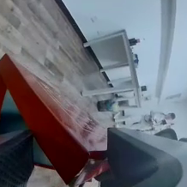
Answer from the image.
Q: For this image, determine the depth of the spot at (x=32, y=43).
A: 0.957m.
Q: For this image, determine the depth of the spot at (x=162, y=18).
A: 1.629m.
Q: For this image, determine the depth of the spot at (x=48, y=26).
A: 1.196m.
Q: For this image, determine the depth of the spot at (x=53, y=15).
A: 1.302m.
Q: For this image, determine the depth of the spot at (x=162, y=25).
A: 1.738m.
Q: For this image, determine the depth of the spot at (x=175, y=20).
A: 1.503m.
